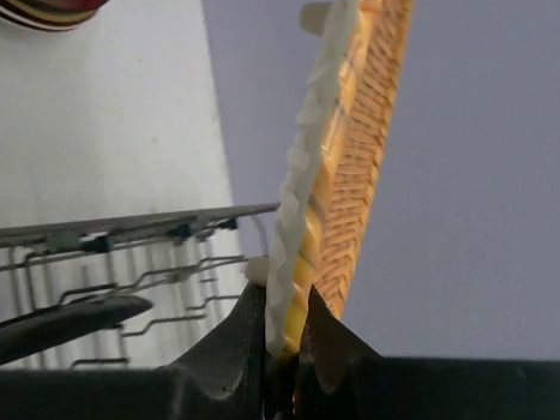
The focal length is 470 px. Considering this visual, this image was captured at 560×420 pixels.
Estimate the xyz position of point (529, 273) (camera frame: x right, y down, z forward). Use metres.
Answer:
(0.292, 0.074, 0.545)

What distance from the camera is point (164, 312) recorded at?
20.69 inches

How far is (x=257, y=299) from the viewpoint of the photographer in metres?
0.122

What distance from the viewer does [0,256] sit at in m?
0.377

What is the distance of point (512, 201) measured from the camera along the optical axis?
1.808 ft

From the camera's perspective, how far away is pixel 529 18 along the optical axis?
1.760 ft

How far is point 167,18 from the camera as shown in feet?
2.098

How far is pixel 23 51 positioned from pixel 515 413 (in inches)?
19.51

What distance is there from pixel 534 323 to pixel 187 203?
0.446 meters

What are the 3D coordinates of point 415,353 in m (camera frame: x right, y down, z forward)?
(0.175, 0.185, 0.604)

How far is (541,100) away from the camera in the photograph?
1.751 feet

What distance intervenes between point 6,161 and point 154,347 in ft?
0.777

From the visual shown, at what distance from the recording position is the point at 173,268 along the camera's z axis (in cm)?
55.3

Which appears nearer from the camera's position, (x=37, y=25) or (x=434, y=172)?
(x=37, y=25)

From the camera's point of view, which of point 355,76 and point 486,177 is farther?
point 486,177

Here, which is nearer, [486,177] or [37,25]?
[37,25]

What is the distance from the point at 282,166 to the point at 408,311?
0.863ft

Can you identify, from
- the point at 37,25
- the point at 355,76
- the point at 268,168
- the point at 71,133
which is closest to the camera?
the point at 355,76

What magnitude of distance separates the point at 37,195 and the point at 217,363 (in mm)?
395

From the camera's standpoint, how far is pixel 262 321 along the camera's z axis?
0.107 metres

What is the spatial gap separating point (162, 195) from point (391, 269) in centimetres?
30.6

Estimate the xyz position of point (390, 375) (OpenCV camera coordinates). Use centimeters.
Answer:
(0.8, 1.2, 3.4)

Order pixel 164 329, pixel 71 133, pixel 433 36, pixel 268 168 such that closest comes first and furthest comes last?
1. pixel 71 133
2. pixel 164 329
3. pixel 433 36
4. pixel 268 168
